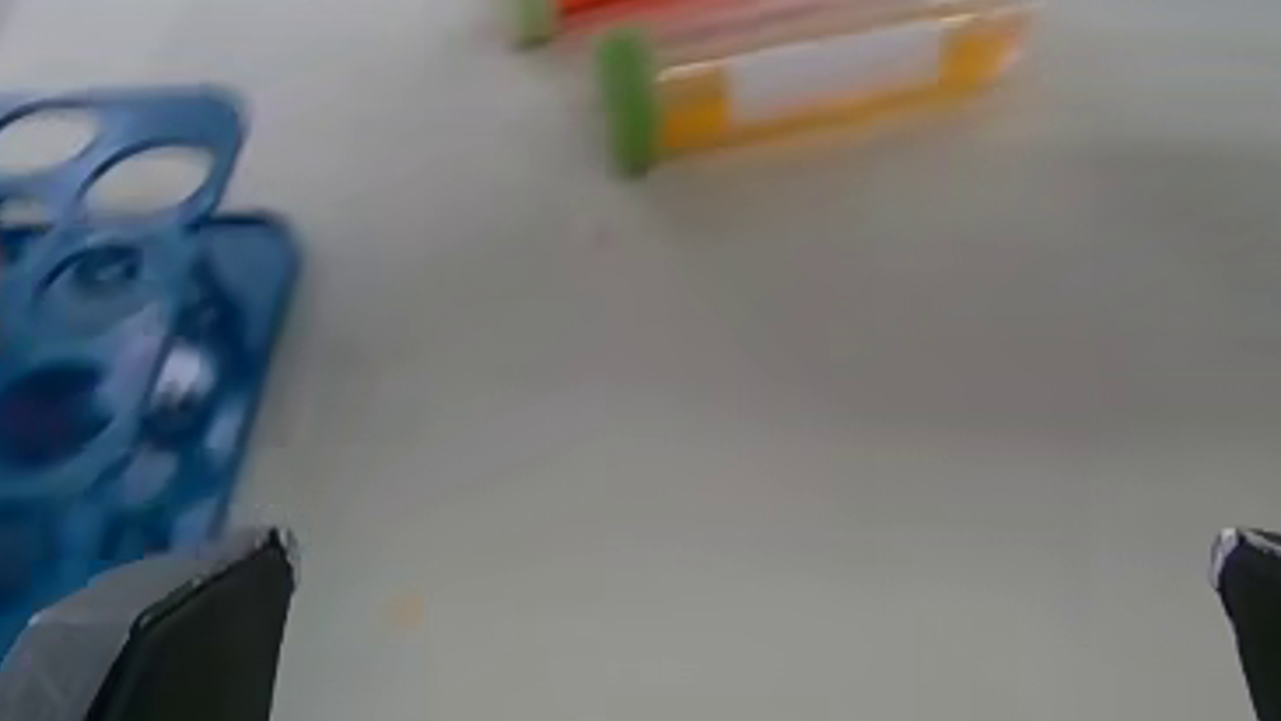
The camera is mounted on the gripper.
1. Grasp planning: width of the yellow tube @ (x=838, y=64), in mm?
30 mm.
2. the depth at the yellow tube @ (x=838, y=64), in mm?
345 mm.
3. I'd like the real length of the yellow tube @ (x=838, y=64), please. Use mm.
109 mm.
